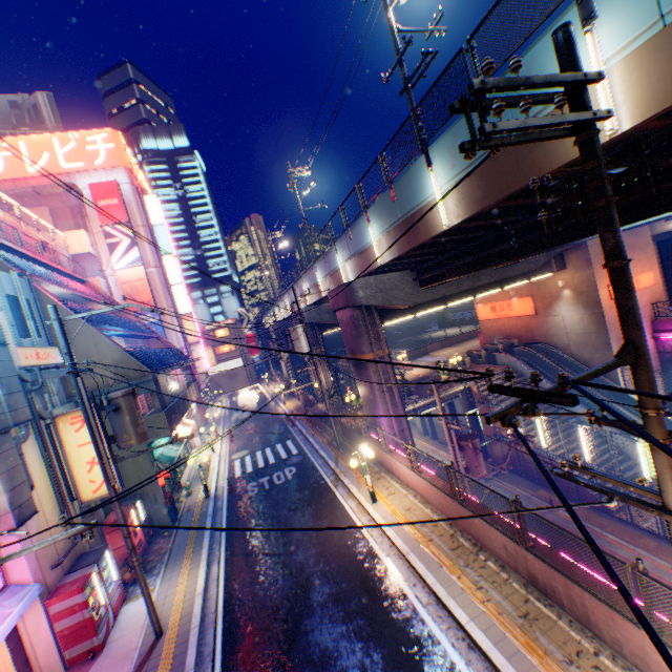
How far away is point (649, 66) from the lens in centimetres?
541

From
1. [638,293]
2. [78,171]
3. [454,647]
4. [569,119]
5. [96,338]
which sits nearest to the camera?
[569,119]

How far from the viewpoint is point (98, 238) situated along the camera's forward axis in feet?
113

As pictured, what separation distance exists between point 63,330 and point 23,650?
28.8 feet

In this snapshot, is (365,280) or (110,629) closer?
(110,629)

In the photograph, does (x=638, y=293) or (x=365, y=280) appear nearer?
(x=365, y=280)

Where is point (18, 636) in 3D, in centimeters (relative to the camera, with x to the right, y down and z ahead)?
(-861, 816, 911)

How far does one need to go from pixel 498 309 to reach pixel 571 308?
6849 millimetres

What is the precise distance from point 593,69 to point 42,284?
23.1 meters

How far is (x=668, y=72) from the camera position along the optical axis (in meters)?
5.24

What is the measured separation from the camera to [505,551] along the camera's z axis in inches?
345

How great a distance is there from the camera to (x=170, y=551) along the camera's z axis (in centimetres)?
1409

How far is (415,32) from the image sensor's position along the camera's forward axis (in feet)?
38.9

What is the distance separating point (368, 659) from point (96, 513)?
38.8 feet

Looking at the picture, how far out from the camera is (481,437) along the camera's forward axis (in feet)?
84.0

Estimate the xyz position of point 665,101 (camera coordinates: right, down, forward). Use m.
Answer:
(5.25, -3.74, 5.36)

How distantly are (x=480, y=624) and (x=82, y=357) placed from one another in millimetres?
17907

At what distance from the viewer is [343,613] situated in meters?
9.09

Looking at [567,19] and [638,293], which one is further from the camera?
[638,293]

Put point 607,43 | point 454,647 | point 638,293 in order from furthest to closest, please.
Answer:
point 638,293, point 454,647, point 607,43

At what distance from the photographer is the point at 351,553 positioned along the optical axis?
11273mm

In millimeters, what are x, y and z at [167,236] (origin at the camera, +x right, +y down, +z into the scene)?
(-19044, -11213, 37969)

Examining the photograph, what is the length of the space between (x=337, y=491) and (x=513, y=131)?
50.4 ft
